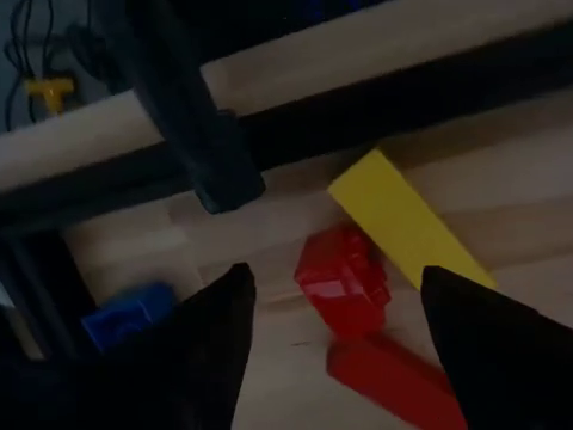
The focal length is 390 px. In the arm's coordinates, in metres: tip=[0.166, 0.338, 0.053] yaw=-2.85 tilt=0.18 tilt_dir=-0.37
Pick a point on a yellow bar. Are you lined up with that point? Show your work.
Yellow bar: pixel (401, 221)
Going straight down, the gripper lands at: (349, 247)
Error right in the picture ≈ 0.019 m
Error up in the picture ≈ 0.010 m
Picture right, in the arm's axes = (cos(yaw), sin(yaw)) = (cos(-2.85), sin(-2.85)) = (-0.958, -0.287)
Picture up, in the arm's axes = (-sin(yaw), cos(yaw)) = (0.287, -0.958)
Move = error right · picture right + error up · picture up = 0.019 · (-0.958, -0.287) + 0.010 · (0.287, -0.958) = (-0.015, -0.015) m
Goal = tip + move = (0.166, 0.338) + (-0.015, -0.015) = (0.151, 0.323) m
Length of the move = √((-0.015)² + (-0.015)²) = 0.021 m
Lined up (within 0.02 m)? 0.021 ≥ 0.02, so no
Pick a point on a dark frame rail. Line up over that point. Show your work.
Dark frame rail: pixel (296, 129)
Going straight down, the gripper lands at: (349, 247)
Error right in the picture ≈ -0.018 m
Error up in the picture ≈ 0.043 m
Picture right, in the arm's axes = (cos(yaw), sin(yaw)) = (cos(-2.85), sin(-2.85)) = (-0.958, -0.287)
Picture up, in the arm's axes = (-sin(yaw), cos(yaw)) = (0.287, -0.958)
Move = error right · picture right + error up · picture up = -0.018 · (-0.958, -0.287) + 0.043 · (0.287, -0.958) = (0.030, -0.036) m
Goal = tip + move = (0.166, 0.338) + (0.030, -0.036) = (0.196, 0.302) m
Length of the move = √(0.030² + (-0.036)²) = 0.047 m
Lined up to begin with (within 0.02 m)? 0.047 ≥ 0.02, so no
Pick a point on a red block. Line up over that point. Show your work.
Red block: pixel (342, 281)
Going straight down, the gripper lands at: (349, 247)
Error right in the picture ≈ -0.002 m
Error up in the picture ≈ -0.011 m
Picture right, in the arm's axes = (cos(yaw), sin(yaw)) = (cos(-2.85), sin(-2.85)) = (-0.958, -0.287)
Picture up, in the arm's axes = (-sin(yaw), cos(yaw)) = (0.287, -0.958)
Move = error right · picture right + error up · picture up = -0.002 · (-0.958, -0.287) + (-0.011) · (0.287, -0.958) = (-0.001, 0.011) m
Goal = tip + move = (0.166, 0.338) + (-0.001, 0.011) = (0.165, 0.349) m
Length of the move = √((-0.001)² + 0.011²) = 0.011 m
Lined up to begin with (within 0.02 m)? 0.011 < 0.02, so yes
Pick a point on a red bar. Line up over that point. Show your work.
Red bar: pixel (389, 376)
Going straight down, the gripper lands at: (349, 247)
Error right in the picture ≈ 0.019 m
Error up in the picture ≈ -0.059 m
Picture right, in the arm's axes = (cos(yaw), sin(yaw)) = (cos(-2.85), sin(-2.85)) = (-0.958, -0.287)
Picture up, in the arm's axes = (-sin(yaw), cos(yaw)) = (0.287, -0.958)
Move = error right · picture right + error up · picture up = 0.019 · (-0.958, -0.287) + (-0.059) · (0.287, -0.958) = (-0.035, 0.051) m
Goal = tip + move = (0.166, 0.338) + (-0.035, 0.051) = (0.131, 0.389) m
Length of the move = √((-0.035)² + 0.051²) = 0.062 m
Lined up to begin with (within 0.02 m)? 0.062 ≥ 0.02, so no
